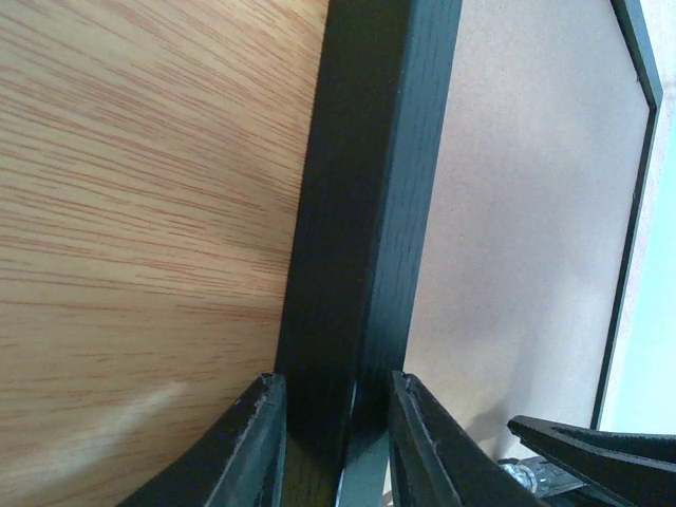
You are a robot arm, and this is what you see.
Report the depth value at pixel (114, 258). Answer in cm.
7.1 centimetres, roughly.
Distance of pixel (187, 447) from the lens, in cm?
Somewhere near 8.6 centimetres.
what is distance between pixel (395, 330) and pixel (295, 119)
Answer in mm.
The distance is about 53 millimetres.
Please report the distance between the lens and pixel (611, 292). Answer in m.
Maybe 0.319 metres.
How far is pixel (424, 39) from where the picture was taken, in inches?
Estimated at 3.4 inches.
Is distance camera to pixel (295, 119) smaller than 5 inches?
Yep.
